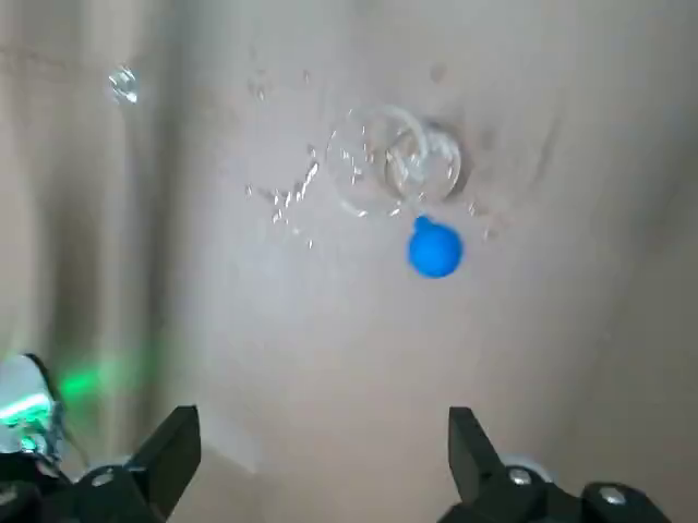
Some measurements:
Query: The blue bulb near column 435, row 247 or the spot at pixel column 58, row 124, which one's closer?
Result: The blue bulb near column 435, row 247
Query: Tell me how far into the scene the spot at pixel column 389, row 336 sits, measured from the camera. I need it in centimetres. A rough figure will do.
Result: About 50 cm
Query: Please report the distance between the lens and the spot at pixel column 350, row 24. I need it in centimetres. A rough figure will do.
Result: About 46 cm
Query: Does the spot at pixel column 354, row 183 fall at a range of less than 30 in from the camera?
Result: Yes
